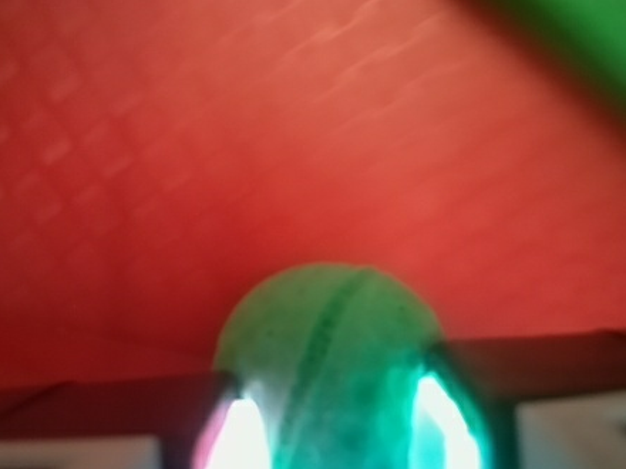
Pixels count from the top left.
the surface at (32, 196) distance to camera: 0.09 m
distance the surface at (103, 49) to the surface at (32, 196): 0.03 m
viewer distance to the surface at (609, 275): 0.10 m
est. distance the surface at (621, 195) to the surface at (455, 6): 0.05 m
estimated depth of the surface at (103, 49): 0.09 m
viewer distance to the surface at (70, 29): 0.09 m
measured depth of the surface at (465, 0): 0.09 m
